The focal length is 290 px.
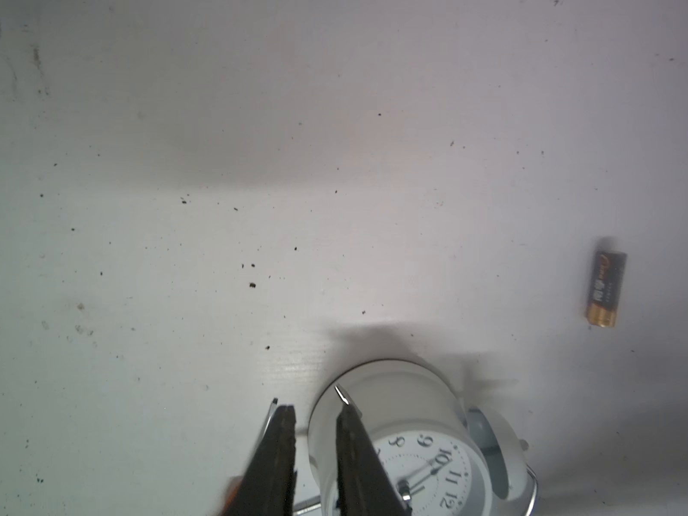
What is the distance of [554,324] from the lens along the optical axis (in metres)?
0.229

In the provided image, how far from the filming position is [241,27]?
0.163m

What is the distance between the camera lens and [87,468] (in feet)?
0.654

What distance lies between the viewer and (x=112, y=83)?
6.20 inches

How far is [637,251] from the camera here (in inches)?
8.95

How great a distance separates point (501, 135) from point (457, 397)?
178mm

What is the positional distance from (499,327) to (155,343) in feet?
0.807

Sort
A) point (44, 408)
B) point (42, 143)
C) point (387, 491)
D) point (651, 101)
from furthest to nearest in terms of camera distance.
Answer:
point (651, 101) > point (44, 408) > point (42, 143) > point (387, 491)

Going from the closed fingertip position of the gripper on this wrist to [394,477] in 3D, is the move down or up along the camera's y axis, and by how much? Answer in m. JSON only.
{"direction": "down", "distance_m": 0.069}

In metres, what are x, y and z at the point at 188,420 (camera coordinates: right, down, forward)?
(-0.115, 0.112, 0.203)

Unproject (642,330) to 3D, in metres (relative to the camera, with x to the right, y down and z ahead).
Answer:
(0.223, 0.051, 0.241)

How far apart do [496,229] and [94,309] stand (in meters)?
0.277

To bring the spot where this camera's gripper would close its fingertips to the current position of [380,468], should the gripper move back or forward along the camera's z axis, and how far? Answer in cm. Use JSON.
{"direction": "back", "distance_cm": 2.7}

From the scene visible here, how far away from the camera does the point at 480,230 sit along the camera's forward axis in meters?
0.207

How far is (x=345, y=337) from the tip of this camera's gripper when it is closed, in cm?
11.3

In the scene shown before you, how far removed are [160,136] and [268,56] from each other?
80 mm

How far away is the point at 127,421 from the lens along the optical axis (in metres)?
0.197

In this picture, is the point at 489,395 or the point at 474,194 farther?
the point at 489,395

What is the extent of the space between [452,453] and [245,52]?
0.250 m

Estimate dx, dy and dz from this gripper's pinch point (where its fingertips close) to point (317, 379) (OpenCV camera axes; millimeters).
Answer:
(-11, 34, 116)

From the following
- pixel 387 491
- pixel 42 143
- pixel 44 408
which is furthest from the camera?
pixel 44 408

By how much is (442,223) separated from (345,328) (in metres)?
0.095

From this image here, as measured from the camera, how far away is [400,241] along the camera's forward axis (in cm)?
20.0

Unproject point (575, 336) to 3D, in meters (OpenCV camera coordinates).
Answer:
(0.171, 0.054, 0.234)

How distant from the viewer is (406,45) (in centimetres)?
17.9

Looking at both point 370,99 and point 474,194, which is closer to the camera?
point 370,99
